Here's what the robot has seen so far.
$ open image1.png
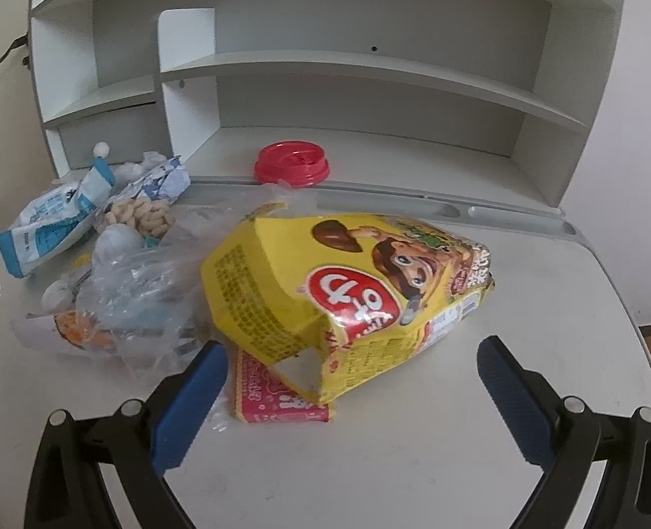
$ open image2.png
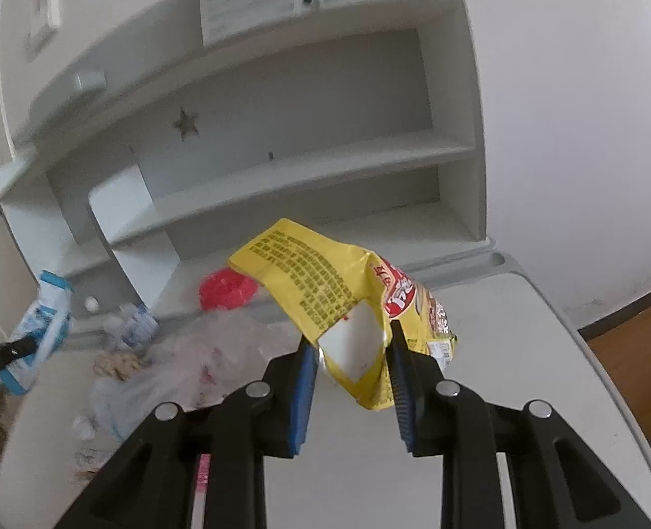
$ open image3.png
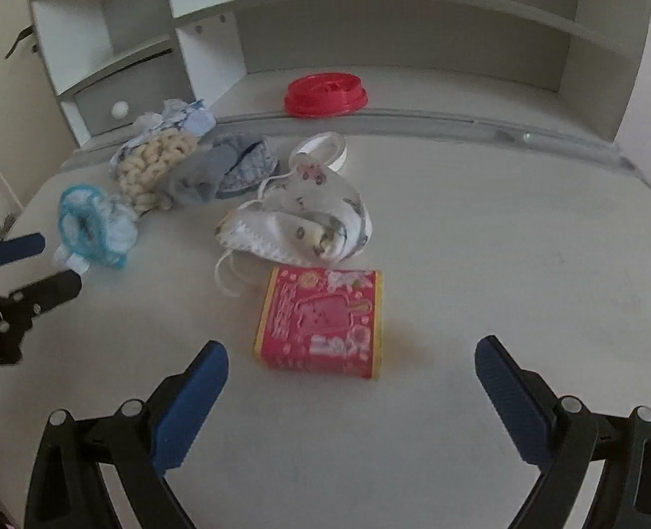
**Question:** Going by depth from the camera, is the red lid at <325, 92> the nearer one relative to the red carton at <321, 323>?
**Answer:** Nope.

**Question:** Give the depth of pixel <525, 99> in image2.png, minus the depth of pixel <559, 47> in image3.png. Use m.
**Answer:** 0.14 meters.

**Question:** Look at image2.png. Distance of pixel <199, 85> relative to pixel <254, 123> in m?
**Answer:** 0.11 meters.

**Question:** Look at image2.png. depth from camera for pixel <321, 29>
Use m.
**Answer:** 0.27 meters.

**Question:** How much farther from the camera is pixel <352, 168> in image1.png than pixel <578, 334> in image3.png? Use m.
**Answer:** 0.23 meters.

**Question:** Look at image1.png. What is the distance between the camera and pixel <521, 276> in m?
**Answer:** 0.22 meters.

